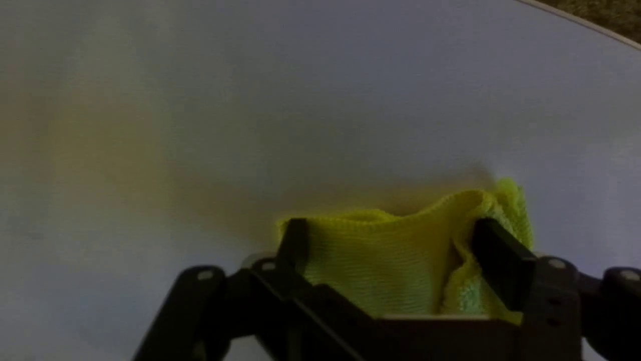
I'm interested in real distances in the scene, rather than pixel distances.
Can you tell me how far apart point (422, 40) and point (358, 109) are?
3.6cm

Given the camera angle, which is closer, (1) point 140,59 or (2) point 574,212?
(1) point 140,59

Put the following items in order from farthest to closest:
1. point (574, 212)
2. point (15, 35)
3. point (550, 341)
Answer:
point (574, 212), point (15, 35), point (550, 341)

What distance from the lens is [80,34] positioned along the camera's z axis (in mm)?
140

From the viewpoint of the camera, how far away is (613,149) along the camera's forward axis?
15.9cm

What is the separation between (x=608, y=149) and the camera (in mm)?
159

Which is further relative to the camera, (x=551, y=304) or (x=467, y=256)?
(x=467, y=256)

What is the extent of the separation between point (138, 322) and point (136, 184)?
0.066 meters

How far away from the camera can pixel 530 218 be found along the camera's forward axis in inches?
6.54

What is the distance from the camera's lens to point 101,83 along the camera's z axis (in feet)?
0.474

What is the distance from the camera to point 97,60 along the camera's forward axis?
0.468 feet

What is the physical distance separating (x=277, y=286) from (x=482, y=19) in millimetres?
125

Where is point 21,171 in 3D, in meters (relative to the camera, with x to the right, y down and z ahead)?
(-0.124, -0.005, 0.151)

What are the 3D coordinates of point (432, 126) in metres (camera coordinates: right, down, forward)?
(0.046, -0.023, 0.154)

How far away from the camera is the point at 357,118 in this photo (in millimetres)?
152

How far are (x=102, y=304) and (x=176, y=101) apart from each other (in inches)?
3.91

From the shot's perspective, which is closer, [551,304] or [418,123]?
[551,304]

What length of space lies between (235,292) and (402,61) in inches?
4.19

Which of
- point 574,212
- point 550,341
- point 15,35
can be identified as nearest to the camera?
point 550,341

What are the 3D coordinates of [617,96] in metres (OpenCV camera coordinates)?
(0.122, -0.036, 0.152)

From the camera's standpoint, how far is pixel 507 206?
159 mm

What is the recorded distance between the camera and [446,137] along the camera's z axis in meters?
0.155

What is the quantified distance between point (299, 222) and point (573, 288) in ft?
0.312
